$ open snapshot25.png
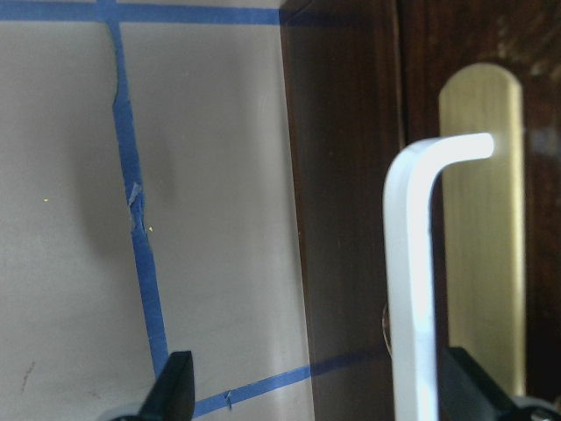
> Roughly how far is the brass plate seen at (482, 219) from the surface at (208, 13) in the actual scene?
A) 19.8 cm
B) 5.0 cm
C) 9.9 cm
A)
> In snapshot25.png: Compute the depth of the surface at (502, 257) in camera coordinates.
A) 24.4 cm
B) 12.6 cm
B)
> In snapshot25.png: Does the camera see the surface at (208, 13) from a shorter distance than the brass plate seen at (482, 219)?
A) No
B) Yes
A)
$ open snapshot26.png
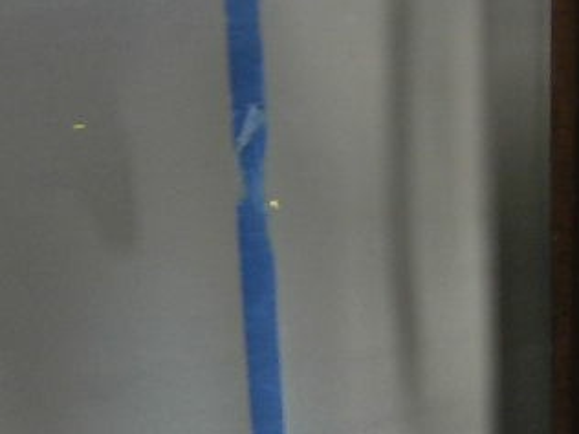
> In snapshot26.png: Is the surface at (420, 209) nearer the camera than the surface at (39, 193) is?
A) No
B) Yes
A)
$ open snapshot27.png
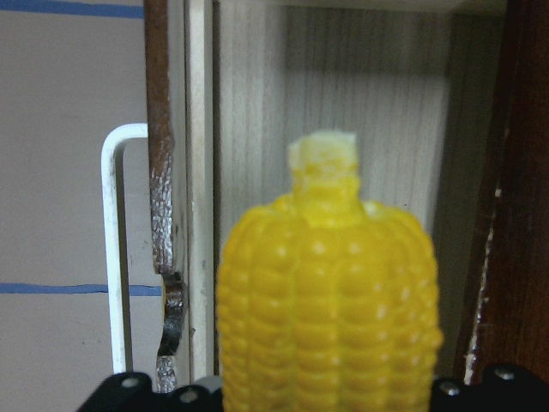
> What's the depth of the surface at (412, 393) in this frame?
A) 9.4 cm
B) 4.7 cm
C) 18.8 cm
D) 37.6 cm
A)
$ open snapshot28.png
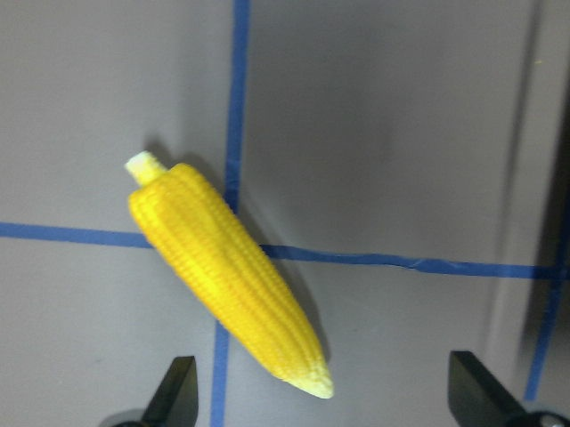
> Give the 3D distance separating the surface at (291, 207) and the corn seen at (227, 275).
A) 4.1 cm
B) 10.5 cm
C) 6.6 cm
C)
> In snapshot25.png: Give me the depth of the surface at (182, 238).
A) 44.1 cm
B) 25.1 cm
B)
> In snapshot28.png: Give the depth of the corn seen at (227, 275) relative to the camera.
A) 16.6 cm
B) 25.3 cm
B)
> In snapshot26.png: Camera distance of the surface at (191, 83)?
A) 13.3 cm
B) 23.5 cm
B)
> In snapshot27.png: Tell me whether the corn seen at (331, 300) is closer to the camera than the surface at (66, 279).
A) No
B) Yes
B)
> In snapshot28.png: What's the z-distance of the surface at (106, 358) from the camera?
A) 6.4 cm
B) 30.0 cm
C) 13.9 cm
B)
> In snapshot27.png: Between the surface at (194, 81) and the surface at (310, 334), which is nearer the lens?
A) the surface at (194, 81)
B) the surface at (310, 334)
B)
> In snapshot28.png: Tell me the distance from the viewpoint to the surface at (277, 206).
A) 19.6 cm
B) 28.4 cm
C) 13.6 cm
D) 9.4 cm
B)
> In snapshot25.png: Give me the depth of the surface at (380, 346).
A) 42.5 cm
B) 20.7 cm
B)
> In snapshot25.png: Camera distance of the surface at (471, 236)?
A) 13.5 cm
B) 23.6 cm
A)
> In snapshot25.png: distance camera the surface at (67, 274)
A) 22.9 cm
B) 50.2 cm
A)
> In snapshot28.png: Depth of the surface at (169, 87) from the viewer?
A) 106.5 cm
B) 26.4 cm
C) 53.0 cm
B)
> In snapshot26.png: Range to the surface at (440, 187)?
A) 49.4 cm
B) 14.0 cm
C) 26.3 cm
C)
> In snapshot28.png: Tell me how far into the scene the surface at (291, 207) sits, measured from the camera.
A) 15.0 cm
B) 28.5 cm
B)
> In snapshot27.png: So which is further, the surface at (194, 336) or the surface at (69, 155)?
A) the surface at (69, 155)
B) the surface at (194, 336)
A)
